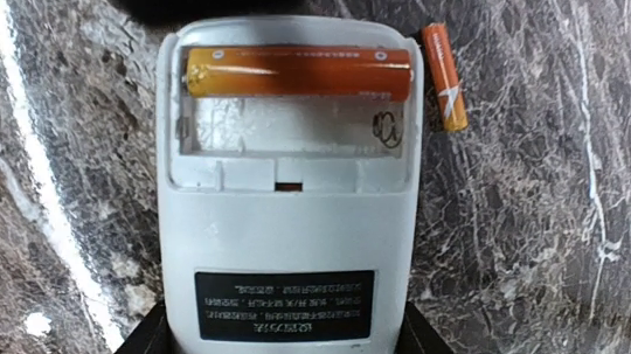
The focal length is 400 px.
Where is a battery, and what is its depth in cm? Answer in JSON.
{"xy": [259, 71], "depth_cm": 7.5}
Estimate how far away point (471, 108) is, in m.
0.162
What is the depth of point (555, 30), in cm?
18.2
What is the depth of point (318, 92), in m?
0.075
